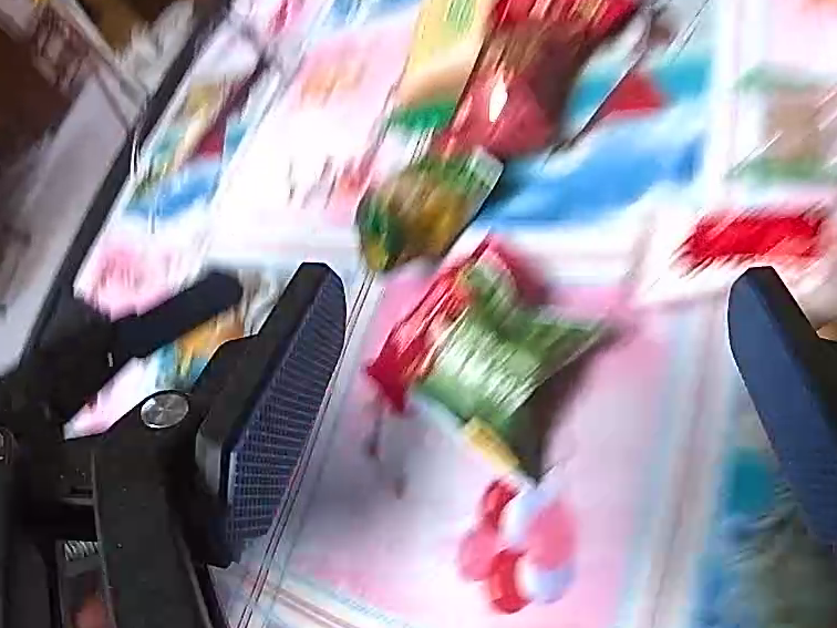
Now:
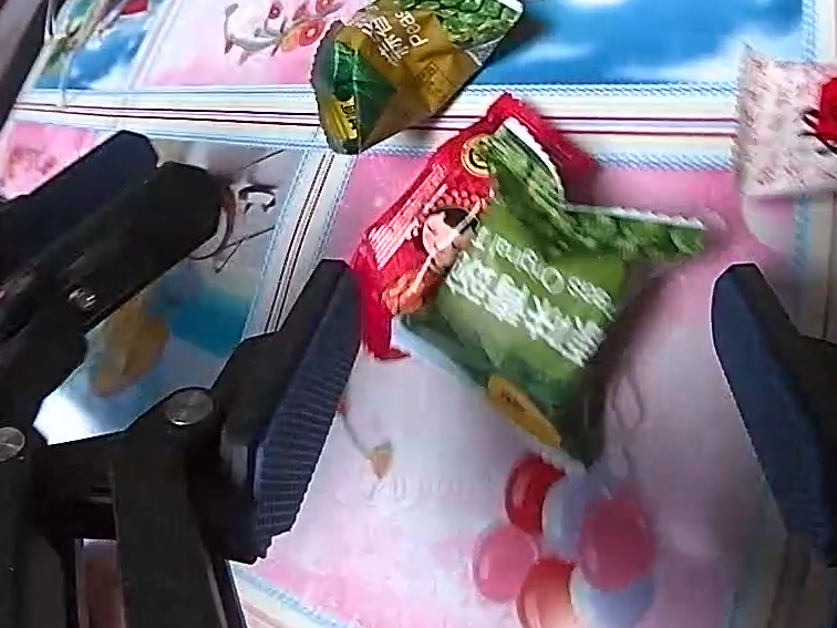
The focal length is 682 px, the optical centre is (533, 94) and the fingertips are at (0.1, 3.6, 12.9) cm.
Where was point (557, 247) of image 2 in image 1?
[508, 334]
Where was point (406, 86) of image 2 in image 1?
[422, 226]
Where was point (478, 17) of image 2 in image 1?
[471, 179]
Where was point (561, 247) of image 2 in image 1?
[511, 334]
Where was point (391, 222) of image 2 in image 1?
[409, 322]
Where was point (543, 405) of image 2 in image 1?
[503, 444]
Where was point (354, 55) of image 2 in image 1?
[386, 205]
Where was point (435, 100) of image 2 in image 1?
[443, 237]
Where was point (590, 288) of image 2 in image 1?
[527, 361]
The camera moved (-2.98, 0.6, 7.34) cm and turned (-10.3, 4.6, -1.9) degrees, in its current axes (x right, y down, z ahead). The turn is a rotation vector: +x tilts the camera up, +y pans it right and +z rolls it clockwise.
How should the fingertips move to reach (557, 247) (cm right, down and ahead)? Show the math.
In image 1: (508, 334)
Lens distortion: small
With the camera's turn undone = (508, 334) rotated by (10.3, -4.6, 1.9) degrees = (449, 202)
Parallax in x = 449 - 557 = -108 px
Pixels from centre = 449 - 533 = -84 px
Depth = (focal length × move right - pixels from centre × move ahead) / parallax = (682 × (-2.98) - (-84) × 7.34) / (-108) = (-2032.36 - (-616.56)) / (-108) = -1415.8 / (-108) = 13.1 cm
Right of the camera = (x - centre x) × depth / focal length = (557 - 533) × 13.1 / 682 = 0.5 cm
Down from the camera = (y - centre y) × depth / focal length = (247 - 94) × 13.1 / 682 = 2.9 cm
From the fingertips = (right, down, depth) - fingertips = (0.5, 2.9, 13.1) - (0.1, 3.6, 12.9) = (0.4, -0.7, 0.2) cm
If I closed now, would that point be between the fingertips? yes
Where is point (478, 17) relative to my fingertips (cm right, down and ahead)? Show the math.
In image 1: (471, 179)
Lens distortion: small
With the camera's turn undone = (471, 179) rotated by (10.3, -4.6, 1.9) degrees = (415, 53)
Parallax in x = 415 - 478 = -63 px
Pixels from centre = 415 - 533 = -118 px
Depth = (focal length × move right - pixels from centre × move ahead) / parallax = (682 × (-2.98) - (-118) × 7.34) / (-63) = (-2032.36 - (-866.12)) / (-63) = -1166.24 / (-63) = 18.5 cm
Right of the camera = (x - centre x) × depth / focal length = (478 - 533) × 18.5 / 682 = -1.5 cm
Down from the camera = (y - centre y) × depth / focal length = (17 - 94) × 18.5 / 682 = -2.1 cm
From the fingertips = (right, down, depth) - fingertips = (-1.5, -2.1, 18.5) - (0.1, 3.6, 12.9) = (-1.6, -5.7, 5.6) cm
If I closed now, would that point be between the fingertips? no
